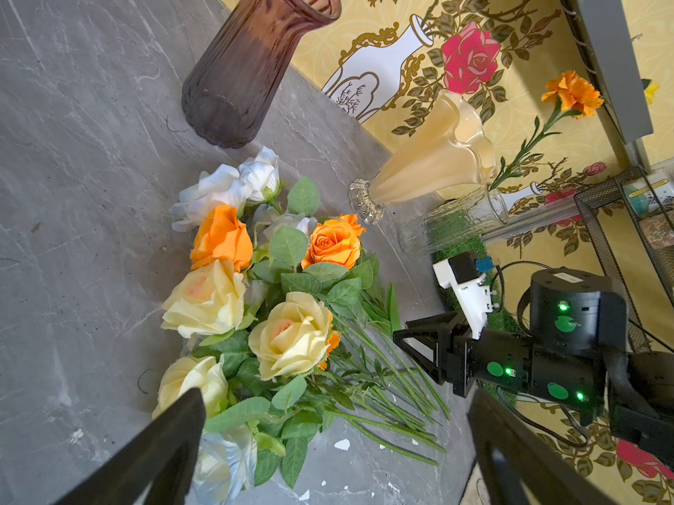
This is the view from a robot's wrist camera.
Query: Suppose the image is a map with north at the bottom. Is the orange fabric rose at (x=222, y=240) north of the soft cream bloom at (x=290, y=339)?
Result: no
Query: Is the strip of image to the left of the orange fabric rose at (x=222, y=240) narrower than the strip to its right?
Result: yes
